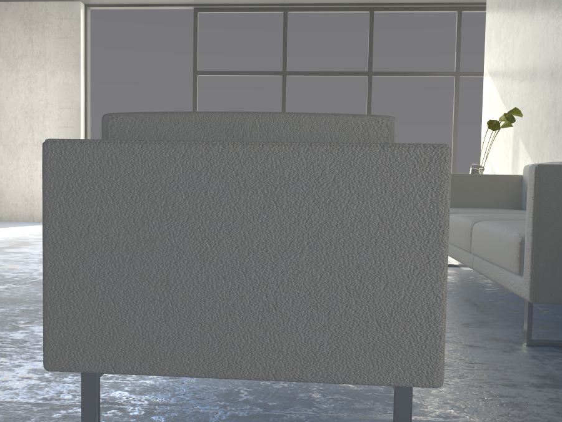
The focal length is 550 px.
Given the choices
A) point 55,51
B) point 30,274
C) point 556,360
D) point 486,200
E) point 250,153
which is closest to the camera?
point 250,153

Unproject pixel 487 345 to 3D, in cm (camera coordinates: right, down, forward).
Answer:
(67, 44, 181)

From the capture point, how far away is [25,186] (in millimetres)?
6381

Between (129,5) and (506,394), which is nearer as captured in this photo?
(506,394)

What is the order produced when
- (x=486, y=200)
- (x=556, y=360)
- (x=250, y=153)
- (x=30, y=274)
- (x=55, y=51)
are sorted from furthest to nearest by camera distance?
(x=55, y=51) > (x=486, y=200) > (x=30, y=274) > (x=556, y=360) > (x=250, y=153)

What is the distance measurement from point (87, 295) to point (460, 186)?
291cm

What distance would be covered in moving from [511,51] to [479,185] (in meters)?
1.55

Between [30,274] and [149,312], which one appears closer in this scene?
[149,312]

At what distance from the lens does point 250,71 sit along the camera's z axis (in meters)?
6.30

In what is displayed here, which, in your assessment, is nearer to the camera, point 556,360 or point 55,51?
point 556,360

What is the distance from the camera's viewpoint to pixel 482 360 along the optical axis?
1.65 meters

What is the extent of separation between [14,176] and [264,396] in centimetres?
594

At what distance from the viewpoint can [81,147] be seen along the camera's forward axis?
1016 mm

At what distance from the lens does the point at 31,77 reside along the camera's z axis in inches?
248

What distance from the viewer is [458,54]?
6139mm

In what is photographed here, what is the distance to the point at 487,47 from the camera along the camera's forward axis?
16.6 feet

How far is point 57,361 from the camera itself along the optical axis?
1040 millimetres

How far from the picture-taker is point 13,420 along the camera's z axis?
119cm

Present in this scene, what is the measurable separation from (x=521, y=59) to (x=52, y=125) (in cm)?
491

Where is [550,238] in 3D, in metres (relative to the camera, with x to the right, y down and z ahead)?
(0.84, 0.09, 1.74)

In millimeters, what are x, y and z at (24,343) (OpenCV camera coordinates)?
(-808, 416, 1740)

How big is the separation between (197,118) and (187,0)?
5.59 m

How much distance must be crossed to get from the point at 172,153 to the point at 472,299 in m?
1.94
